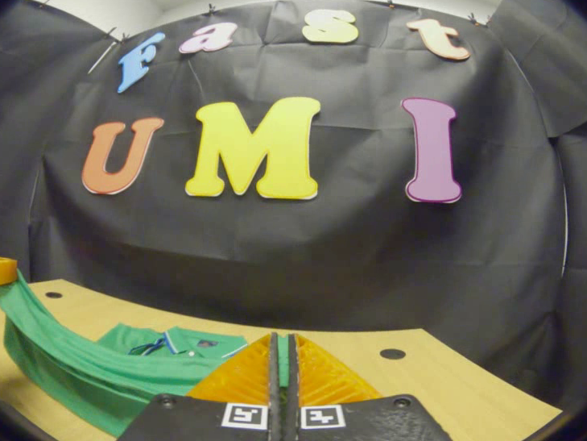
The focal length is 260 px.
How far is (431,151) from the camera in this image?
54.4 cm

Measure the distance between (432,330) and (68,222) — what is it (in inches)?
46.69

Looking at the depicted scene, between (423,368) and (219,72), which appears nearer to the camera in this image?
(423,368)

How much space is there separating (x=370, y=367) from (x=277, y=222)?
412mm

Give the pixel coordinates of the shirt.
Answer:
[93,372]

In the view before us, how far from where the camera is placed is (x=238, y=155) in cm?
63.0

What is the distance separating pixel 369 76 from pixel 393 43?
0.774 feet

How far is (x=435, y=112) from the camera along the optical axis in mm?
543

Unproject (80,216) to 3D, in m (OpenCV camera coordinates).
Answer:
(-0.696, -0.017, 0.624)

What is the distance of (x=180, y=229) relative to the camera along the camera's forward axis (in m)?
0.612

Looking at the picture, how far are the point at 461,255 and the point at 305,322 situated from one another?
43.1 cm

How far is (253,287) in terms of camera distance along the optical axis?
59.9 centimetres

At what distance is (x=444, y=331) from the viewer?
522 millimetres

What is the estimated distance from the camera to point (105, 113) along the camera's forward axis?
691 millimetres

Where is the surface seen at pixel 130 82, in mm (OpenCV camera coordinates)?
(-627, -611, 708)

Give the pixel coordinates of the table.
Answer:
(455, 401)

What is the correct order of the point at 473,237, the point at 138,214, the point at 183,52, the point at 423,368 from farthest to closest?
the point at 183,52, the point at 138,214, the point at 473,237, the point at 423,368

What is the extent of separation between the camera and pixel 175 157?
0.644 meters

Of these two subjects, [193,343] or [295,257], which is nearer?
[193,343]
